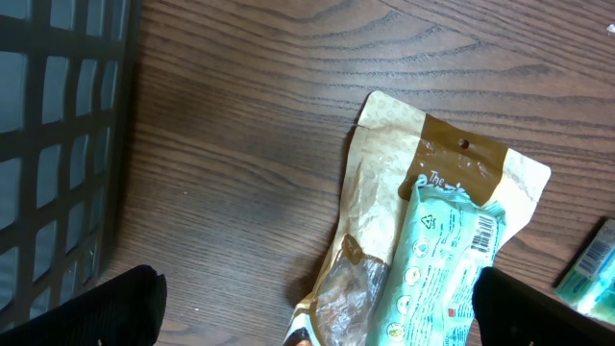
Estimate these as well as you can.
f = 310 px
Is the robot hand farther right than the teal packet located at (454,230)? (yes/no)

no

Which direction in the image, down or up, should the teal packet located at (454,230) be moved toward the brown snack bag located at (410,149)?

up

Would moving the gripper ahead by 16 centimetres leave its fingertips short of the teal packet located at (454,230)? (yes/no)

no

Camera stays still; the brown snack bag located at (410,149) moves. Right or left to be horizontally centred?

left

